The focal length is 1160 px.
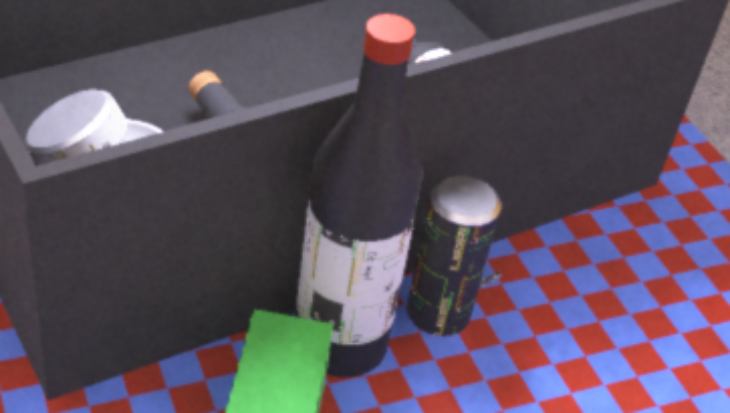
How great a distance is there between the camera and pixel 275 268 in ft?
2.922

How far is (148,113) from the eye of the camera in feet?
3.614

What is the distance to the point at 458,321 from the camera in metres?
0.931

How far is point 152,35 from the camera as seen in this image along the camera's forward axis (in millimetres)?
1180

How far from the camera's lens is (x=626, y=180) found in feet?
3.547

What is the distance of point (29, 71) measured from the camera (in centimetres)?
112.7

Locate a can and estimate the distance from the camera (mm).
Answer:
(75, 127), 952 mm

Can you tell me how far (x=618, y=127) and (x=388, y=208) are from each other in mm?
317

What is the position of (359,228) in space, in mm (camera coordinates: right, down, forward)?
(-4, 15, 791)

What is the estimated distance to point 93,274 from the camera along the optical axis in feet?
2.582

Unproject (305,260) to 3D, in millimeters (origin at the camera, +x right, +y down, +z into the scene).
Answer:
(-44, 40, 849)

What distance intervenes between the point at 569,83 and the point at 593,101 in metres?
0.045

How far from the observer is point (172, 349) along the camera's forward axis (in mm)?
888
